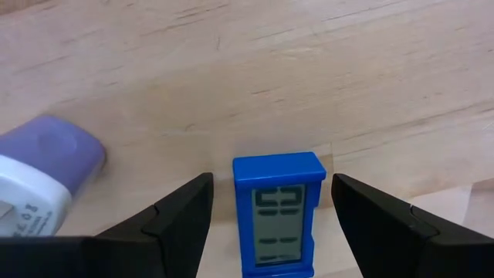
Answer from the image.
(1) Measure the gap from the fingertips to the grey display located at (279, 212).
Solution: 0.5 inches
